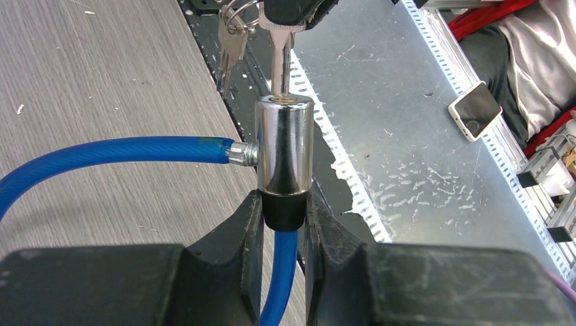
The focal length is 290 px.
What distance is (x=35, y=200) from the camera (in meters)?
0.230

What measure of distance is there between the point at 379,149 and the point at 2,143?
0.406 m

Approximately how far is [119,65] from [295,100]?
0.854 ft

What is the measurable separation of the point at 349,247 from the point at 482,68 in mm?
826

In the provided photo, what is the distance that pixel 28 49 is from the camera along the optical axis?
26.3cm

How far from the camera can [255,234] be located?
0.346 ft

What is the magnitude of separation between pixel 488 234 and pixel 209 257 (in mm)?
535

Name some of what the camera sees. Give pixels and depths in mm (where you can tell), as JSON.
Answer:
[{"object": "key", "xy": [277, 51], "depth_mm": 108}, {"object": "blue cable", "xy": [101, 153]}, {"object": "chrome lock cylinder", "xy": [284, 145], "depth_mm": 116}]

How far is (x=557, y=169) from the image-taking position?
0.627 metres

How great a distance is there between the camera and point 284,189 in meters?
0.123

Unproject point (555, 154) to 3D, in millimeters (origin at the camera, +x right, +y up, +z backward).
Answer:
(583, 20, -632)

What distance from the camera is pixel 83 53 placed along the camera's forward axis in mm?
283

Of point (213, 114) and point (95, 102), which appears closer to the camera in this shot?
point (95, 102)

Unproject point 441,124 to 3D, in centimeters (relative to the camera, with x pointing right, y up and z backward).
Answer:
(26.9, 6.9, -51.2)

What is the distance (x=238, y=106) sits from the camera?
13.49 inches

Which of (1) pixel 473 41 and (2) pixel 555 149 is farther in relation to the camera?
(1) pixel 473 41

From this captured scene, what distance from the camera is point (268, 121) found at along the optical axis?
11.4cm

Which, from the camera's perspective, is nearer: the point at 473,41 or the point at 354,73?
the point at 354,73
